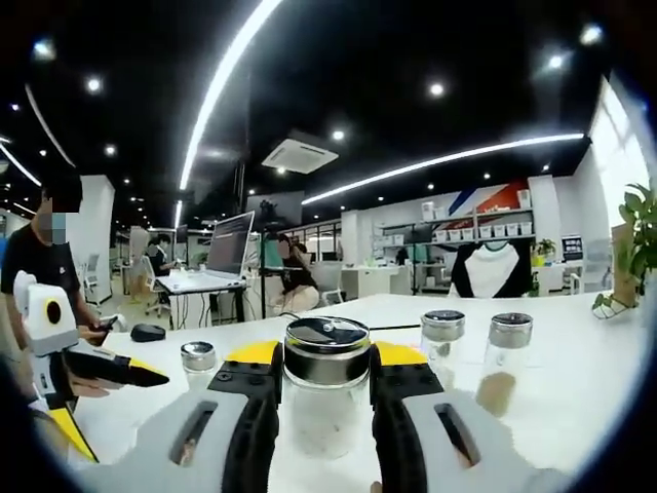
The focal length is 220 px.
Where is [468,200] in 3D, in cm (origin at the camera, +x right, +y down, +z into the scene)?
(346.7, -112.4, 437.8)

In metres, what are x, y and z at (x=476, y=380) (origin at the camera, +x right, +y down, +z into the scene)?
(0.231, 0.204, 0.224)

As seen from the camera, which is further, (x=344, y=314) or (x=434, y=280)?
(x=434, y=280)

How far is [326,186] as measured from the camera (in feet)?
16.976

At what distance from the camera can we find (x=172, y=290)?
505mm

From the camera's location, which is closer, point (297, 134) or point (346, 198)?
point (297, 134)

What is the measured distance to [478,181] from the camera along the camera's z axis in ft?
13.679

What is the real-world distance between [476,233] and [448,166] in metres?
1.609

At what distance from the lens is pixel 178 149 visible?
2821 millimetres

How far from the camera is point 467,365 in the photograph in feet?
0.916

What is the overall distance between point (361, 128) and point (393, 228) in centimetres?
321.9

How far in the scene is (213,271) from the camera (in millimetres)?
827

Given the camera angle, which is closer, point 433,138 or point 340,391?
point 340,391

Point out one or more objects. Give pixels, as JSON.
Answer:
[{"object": "smooth white table", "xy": [576, 379]}, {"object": "clear glass seasoning bottle", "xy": [327, 395]}]

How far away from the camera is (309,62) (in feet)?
5.343

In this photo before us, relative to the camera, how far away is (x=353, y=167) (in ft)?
14.065

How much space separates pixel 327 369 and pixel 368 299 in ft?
3.130

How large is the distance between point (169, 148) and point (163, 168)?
844mm
